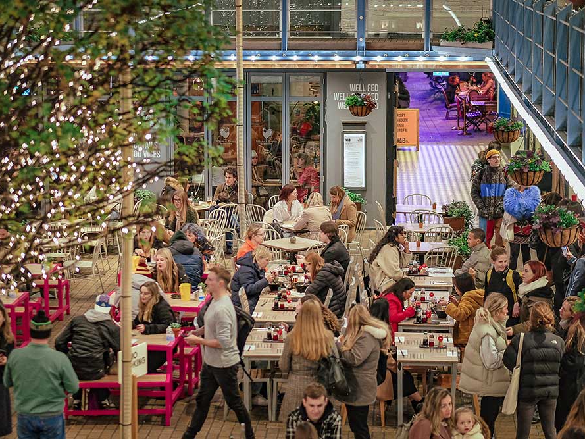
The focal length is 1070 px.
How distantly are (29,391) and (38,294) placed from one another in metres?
7.29

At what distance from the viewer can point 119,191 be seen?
6.73m

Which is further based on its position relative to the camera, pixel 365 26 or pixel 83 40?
pixel 365 26

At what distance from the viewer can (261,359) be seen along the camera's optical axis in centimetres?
1031

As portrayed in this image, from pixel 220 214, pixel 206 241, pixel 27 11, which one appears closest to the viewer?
pixel 27 11

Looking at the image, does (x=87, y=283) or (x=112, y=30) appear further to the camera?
(x=87, y=283)

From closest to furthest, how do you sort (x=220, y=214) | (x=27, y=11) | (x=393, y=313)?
(x=27, y=11) < (x=393, y=313) < (x=220, y=214)

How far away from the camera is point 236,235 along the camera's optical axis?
58.0 feet

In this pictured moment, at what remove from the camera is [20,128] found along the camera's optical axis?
622 cm

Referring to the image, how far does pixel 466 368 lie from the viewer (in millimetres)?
9590

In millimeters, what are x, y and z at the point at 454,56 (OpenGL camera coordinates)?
(2888, 2912, -19164)

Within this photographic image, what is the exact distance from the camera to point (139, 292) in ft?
36.8

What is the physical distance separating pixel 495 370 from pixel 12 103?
519 cm

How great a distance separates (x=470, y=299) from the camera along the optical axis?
10862 mm

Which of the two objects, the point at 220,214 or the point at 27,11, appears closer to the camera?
the point at 27,11

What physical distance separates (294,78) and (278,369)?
9.75 meters

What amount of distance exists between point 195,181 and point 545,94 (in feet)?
34.6

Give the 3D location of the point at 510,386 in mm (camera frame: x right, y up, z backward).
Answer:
(1865, -1421, -9167)

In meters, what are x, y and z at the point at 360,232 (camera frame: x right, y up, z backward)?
(1.12, -0.21, -17.70)

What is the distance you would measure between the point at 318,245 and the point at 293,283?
8.81 feet

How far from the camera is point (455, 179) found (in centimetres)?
2579

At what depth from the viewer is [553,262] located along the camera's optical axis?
12414 mm

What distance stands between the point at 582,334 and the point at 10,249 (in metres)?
5.16
